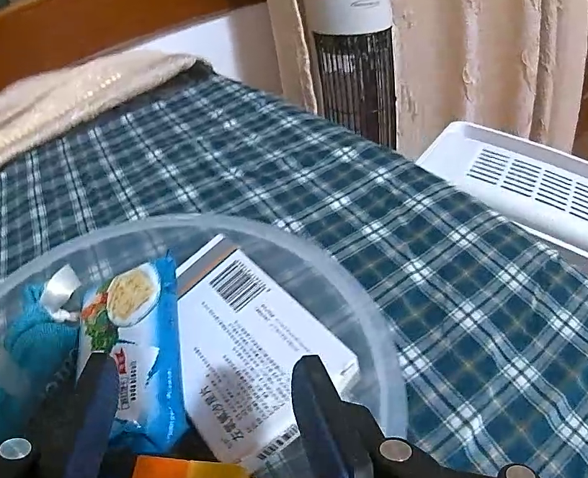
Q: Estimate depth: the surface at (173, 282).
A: 192 millimeters.
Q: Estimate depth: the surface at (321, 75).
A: 591 millimeters.
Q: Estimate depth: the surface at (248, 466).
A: 148 millimeters.
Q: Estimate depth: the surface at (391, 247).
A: 247 millimeters.
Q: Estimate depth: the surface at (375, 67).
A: 584 millimeters.
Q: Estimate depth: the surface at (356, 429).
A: 87 millimeters.
